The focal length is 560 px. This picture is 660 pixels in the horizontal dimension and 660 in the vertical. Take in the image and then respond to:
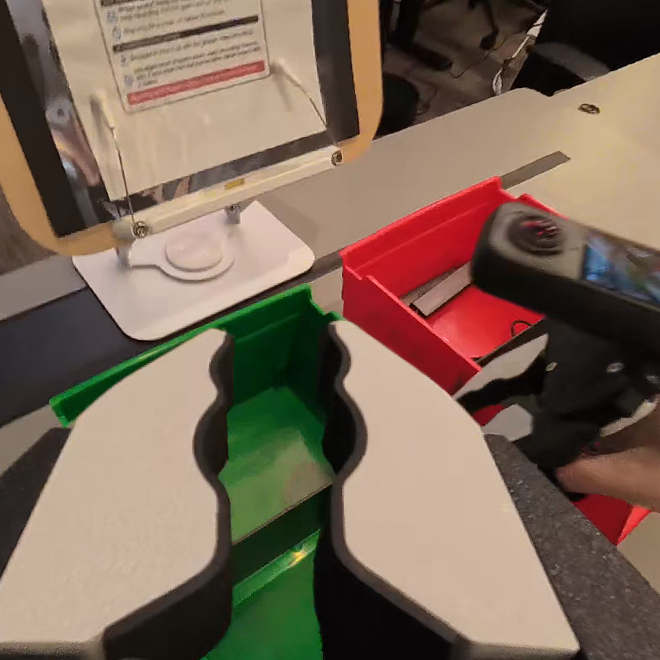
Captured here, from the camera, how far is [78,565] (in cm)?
6.6

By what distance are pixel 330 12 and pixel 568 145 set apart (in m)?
0.51

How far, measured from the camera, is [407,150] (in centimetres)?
80.7

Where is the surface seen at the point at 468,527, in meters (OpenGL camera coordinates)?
(0.019, -0.027, -0.077)

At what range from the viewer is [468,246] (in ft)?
2.07

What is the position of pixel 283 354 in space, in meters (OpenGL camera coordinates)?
(-0.042, -0.023, -0.483)

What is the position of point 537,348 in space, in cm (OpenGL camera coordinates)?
(11.8, -1.2, -33.6)

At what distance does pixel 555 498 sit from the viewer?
84 millimetres

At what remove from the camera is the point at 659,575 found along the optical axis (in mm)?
431

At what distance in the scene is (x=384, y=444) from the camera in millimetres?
92

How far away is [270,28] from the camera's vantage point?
1.482ft

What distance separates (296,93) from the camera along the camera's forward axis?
0.48 metres

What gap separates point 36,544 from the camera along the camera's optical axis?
6.9 centimetres
